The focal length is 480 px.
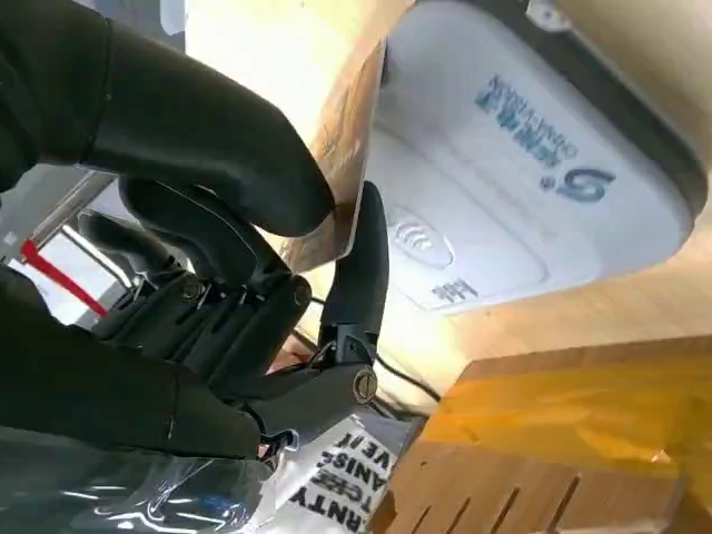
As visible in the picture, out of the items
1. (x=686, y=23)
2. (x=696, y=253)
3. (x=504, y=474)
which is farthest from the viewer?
(x=504, y=474)

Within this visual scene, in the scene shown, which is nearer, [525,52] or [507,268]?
[525,52]

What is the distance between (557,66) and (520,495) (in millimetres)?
147

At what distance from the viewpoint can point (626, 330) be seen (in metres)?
0.19

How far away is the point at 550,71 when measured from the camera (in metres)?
0.11

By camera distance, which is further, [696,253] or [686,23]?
[696,253]

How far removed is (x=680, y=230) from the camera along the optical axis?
0.12 m

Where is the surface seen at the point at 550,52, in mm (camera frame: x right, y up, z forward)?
(42, 47, 107)

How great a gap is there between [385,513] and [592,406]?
12.8 cm

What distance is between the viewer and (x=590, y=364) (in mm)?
205

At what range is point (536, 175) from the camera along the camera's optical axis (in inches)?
4.85

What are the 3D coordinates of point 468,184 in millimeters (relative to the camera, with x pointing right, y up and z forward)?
(32, 24, 138)

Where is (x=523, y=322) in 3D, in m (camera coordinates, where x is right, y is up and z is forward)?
(0.080, -0.027, 0.235)

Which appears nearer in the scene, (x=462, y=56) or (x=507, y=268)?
(x=462, y=56)

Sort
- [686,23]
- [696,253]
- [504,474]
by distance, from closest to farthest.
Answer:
[686,23], [696,253], [504,474]

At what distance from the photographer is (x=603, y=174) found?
11.3 centimetres

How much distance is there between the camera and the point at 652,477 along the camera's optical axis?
14.4 centimetres

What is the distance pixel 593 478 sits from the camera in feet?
0.52

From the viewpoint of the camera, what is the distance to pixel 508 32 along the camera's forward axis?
0.10 metres

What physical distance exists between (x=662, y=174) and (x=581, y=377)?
116 mm

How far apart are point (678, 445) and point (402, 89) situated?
133mm

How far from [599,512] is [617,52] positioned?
12.9 centimetres
